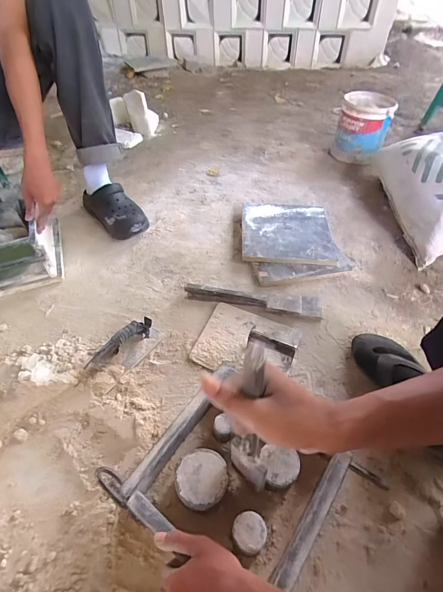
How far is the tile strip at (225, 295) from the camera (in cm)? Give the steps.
Endpoints: (184, 289), (267, 302)
Real span ~ 20.0 cm
Span in pixels = sqrt((267 - 184)**2 + (302 - 289)**2) = 84 px
Focal length ~ 330 px
Depth = focal length * real span / span in pixels = 330 * 20.0 / 84 = 78.6 cm
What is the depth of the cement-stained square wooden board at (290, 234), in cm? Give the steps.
Endpoints: (241, 243), (338, 248)
Real span ~ 27.5 cm
Span in pixels = sqrt((338 - 241)**2 + (248 - 243)**2) = 97 px
Depth = focal length * real span / span in pixels = 330 * 27.5 / 97 = 93.6 cm
